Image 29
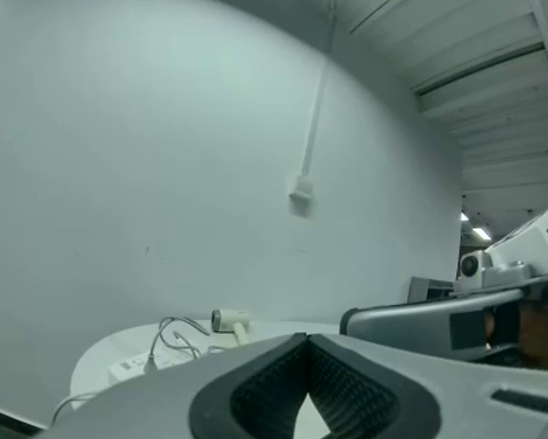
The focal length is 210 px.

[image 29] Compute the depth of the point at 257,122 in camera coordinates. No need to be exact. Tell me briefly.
Approximately 822 millimeters.
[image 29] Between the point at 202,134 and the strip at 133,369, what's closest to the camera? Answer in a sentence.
The strip at 133,369 is in front.
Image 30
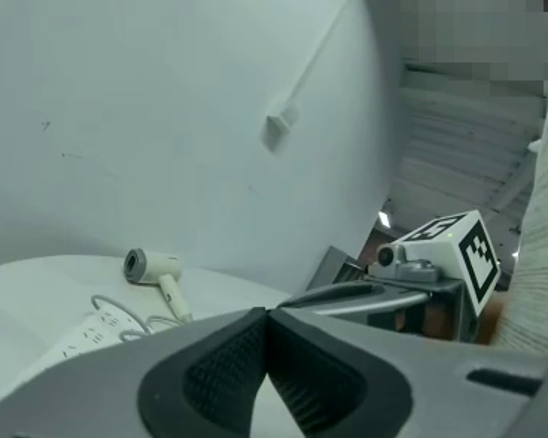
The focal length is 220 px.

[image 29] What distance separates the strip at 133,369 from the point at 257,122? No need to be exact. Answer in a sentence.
It's about 870 millimeters.
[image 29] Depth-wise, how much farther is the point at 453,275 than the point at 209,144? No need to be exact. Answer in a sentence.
That's about 783 millimeters.
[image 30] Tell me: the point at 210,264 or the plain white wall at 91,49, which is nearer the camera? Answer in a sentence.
The plain white wall at 91,49 is in front.
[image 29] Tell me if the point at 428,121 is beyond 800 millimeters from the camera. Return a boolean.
true
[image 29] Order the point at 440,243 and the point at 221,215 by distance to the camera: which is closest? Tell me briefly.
The point at 221,215, it seems.
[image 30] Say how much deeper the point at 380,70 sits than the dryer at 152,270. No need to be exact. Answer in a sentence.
I'd say 692 millimeters.
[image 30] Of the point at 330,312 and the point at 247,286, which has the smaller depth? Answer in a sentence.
It looks like the point at 330,312 is nearer.
